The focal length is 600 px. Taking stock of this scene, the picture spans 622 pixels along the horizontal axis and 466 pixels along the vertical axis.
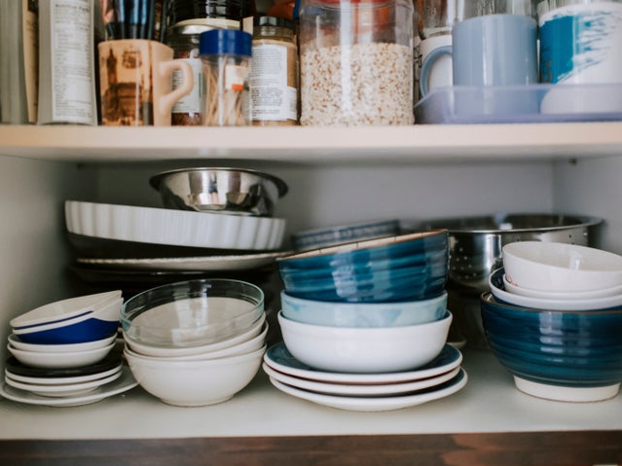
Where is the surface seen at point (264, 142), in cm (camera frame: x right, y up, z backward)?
(-6, 12, -76)

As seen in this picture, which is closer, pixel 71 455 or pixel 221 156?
pixel 71 455

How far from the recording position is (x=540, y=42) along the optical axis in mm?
833

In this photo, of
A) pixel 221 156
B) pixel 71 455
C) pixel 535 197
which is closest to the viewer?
pixel 71 455

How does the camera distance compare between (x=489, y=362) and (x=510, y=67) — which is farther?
(x=489, y=362)

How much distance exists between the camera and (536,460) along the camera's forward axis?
28.9 inches

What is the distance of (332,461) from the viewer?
739 mm

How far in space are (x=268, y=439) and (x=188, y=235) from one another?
33 centimetres

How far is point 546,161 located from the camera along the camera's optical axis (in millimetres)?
1202

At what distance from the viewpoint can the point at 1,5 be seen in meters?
0.81

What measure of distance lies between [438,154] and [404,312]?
27 cm

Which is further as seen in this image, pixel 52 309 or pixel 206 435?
pixel 52 309

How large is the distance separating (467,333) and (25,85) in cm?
80

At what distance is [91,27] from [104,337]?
0.42 m

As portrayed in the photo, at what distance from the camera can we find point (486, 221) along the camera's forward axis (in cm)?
123

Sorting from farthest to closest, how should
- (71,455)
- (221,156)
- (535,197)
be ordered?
(535,197), (221,156), (71,455)

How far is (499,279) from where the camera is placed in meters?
0.91

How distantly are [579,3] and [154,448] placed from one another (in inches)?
31.5

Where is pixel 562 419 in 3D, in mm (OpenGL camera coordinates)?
(325, -242, -764)

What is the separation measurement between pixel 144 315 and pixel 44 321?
0.48ft

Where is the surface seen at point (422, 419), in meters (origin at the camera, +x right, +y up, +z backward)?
(0.15, -0.24, -0.77)

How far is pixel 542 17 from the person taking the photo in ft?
2.71

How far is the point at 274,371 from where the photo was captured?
0.83 meters
